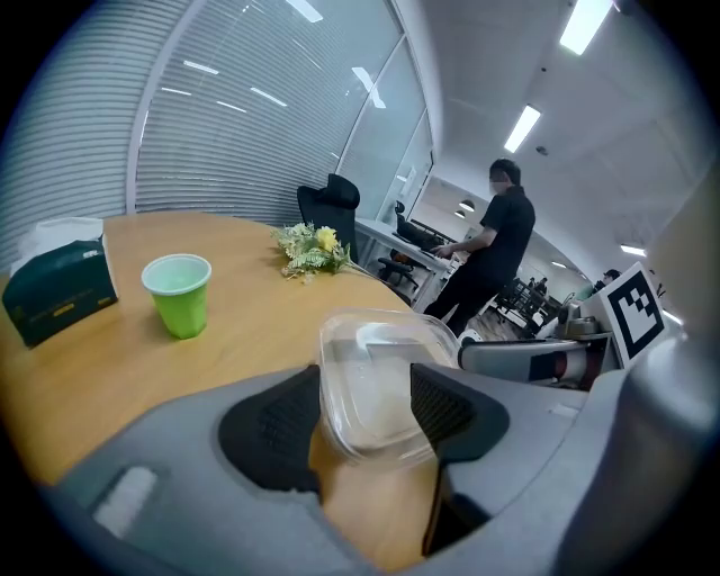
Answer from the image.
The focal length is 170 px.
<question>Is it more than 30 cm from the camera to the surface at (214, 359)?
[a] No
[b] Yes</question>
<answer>a</answer>
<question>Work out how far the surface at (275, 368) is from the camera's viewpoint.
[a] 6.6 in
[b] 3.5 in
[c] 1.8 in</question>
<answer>a</answer>
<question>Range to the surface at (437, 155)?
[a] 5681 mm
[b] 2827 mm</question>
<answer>b</answer>
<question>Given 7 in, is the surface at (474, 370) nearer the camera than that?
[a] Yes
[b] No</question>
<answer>a</answer>
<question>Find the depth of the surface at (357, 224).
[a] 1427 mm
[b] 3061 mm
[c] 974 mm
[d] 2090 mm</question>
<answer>a</answer>
